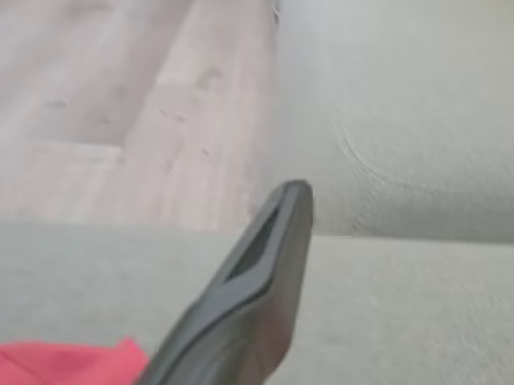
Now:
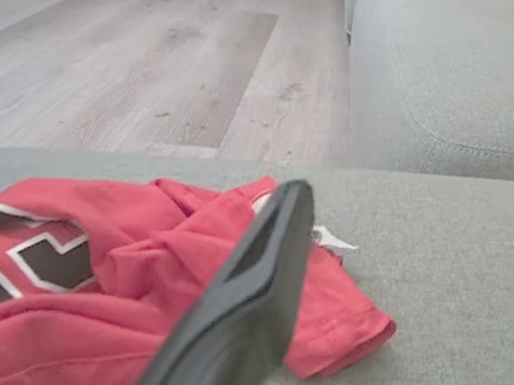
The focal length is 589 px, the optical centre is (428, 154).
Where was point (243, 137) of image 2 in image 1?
[153, 134]
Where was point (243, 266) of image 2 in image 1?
on the gripper
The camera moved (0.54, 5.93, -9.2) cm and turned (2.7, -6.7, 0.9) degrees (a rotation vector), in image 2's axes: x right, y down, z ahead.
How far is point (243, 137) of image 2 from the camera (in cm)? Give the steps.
In image 1: (153, 134)
Lens distortion: small
Corrected for the turn = (153, 134) rotated by (-2.7, 6.7, -0.9) degrees = (233, 166)
Shift in y = 166 - 137 = 29 px
Pixels from centre = 166 - 154 = 12 px
Depth = (focal length * move down - pixels from centre * move ahead) / shift = (589 * 5.93 - 12 * (-9.2)) / 29 = (3492.77 - (-110.4)) / 29 = 3603.17 / 29 = 124.2 cm
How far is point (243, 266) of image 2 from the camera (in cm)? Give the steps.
In image 1: it moves with the camera, so can't triangulate
Estimated depth: about 8.5 cm
